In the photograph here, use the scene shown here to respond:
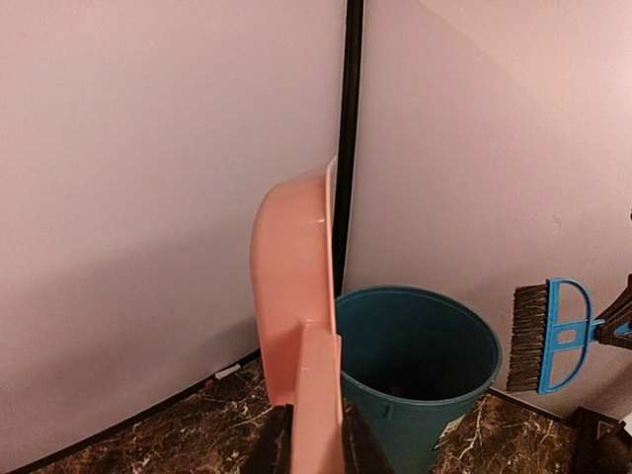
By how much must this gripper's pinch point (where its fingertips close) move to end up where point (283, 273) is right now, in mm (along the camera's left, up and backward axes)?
(11, 41, -32)

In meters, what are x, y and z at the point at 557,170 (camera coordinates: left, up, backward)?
(-0.466, 0.126, -0.505)

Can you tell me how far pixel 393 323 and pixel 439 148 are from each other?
0.38 metres

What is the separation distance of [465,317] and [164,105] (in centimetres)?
55.6

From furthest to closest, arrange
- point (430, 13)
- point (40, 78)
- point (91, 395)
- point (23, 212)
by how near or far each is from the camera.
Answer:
point (430, 13) > point (91, 395) > point (23, 212) > point (40, 78)

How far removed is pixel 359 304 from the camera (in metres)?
0.51

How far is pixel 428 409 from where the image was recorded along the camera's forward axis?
29.6cm

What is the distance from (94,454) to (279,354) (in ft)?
1.88

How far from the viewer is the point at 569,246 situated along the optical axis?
0.52 meters

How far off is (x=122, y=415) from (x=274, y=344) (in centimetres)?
60.0

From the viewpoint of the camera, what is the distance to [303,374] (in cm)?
9.6

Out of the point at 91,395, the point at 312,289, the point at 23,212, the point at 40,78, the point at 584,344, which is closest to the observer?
the point at 312,289

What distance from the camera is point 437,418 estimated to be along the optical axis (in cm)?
31.2

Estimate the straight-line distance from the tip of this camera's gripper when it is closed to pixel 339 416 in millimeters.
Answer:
17

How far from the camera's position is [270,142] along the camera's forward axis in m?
0.64

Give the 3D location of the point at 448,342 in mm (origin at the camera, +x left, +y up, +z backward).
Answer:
(-222, -163, -484)

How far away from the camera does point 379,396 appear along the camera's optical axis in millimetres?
308

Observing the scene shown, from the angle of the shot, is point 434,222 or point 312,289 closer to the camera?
point 312,289

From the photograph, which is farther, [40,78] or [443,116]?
[443,116]

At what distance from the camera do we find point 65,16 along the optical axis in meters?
0.30

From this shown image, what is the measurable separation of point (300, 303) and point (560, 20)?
69.3cm

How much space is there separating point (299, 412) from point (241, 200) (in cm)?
57.7

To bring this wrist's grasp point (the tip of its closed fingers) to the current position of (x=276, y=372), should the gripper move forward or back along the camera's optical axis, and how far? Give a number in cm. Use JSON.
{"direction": "forward", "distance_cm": 4.4}

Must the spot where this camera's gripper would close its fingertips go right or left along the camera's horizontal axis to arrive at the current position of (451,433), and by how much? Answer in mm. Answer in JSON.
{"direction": "right", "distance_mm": 177}

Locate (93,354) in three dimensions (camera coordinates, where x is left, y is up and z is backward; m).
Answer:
(0.358, -0.193, -0.466)

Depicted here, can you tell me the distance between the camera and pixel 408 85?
66.7cm

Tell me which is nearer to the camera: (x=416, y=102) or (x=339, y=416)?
(x=339, y=416)
